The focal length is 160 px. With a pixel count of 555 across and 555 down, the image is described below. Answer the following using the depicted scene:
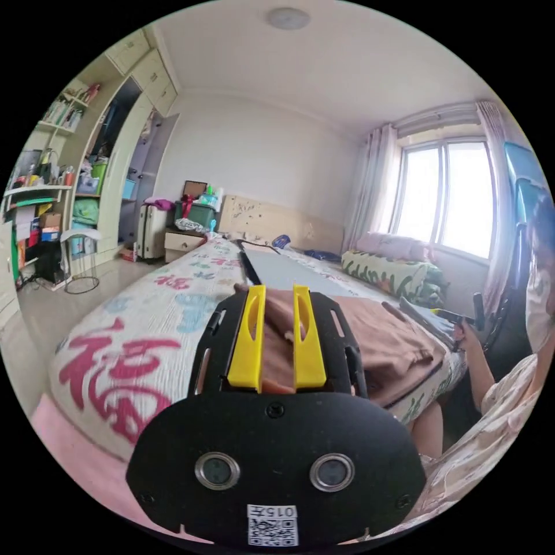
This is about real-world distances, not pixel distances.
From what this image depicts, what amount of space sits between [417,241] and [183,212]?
3.445 m

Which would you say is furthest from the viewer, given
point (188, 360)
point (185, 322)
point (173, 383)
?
point (185, 322)

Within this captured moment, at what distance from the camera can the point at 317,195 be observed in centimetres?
330.0

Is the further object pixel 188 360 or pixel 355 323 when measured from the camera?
pixel 355 323

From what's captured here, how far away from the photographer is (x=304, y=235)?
11.469 ft

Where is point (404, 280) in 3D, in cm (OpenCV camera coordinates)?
(125.2, -3.2, 136.7)

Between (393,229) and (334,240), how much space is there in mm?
1416

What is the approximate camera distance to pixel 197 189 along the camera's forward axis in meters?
2.631

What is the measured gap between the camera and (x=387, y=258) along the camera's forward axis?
68.34 inches

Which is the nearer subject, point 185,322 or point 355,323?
point 185,322

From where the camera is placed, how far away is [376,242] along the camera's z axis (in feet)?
6.628

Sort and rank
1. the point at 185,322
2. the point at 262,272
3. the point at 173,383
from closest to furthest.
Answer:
the point at 173,383 → the point at 185,322 → the point at 262,272

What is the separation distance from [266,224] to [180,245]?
1737mm

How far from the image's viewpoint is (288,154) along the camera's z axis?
2859mm

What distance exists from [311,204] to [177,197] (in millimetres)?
2867

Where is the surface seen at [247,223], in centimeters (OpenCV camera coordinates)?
(-68.8, -120.6, 309.7)

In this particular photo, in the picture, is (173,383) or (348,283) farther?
(348,283)

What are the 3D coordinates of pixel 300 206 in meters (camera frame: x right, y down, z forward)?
(0.406, -1.678, 3.311)

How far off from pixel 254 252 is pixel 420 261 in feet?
6.353

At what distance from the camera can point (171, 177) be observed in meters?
2.387

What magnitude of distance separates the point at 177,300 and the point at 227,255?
3.524 ft

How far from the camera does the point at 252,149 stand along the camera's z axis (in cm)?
266.0

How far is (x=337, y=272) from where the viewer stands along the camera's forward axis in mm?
2080
